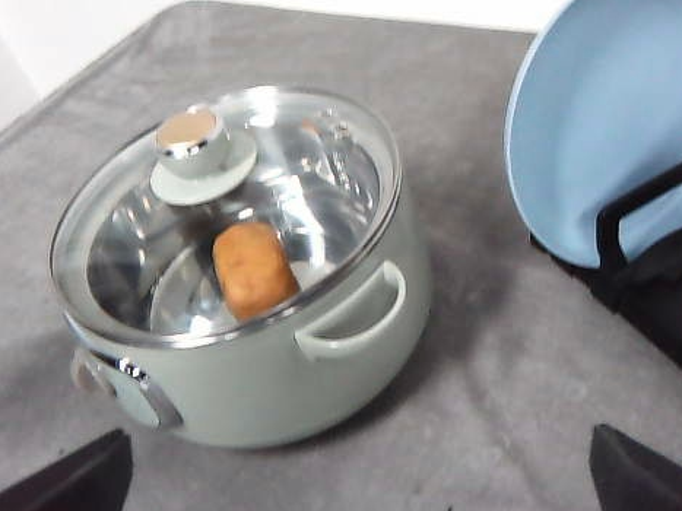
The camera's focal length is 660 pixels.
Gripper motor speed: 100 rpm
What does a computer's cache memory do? Stores frequently used data for quick access
If I'm looking through this camera, how far away is pixel <454, 485> in m? 0.406
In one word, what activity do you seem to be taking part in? Cooking
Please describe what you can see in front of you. A pale green pot with a clear lid sits on a grey surface, and there is an orange-brown lump showing through the lid. To the right, a light blue plate stands upright in a black rack. Dark gripper fingers show at the lower corners of the view.
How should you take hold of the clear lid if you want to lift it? Grip the knob firmly and lift straight up, keeping the lid level.
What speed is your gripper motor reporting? 100 rpm
From where the camera is, is the potato near <250, 270> the more distant one compared to the steamer near <247, 336>? Write 1 for yes and 0 for no. 1
